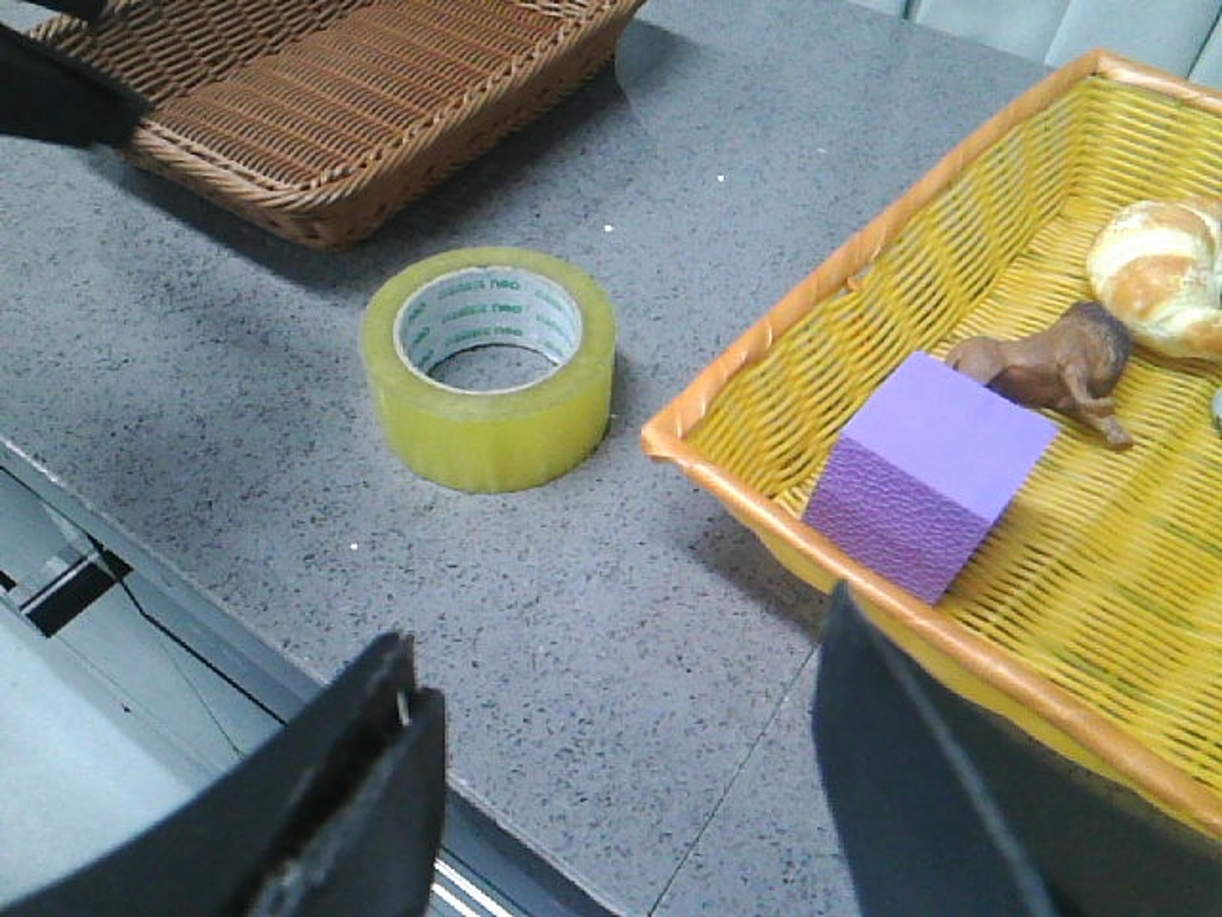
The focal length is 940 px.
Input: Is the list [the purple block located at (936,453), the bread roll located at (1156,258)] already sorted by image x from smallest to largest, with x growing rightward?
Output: yes
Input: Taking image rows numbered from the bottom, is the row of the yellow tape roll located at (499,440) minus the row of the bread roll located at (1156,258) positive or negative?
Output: negative
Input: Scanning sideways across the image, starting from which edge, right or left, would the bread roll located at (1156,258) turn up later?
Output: left
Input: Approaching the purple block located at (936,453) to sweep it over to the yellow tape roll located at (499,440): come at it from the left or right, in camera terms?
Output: right
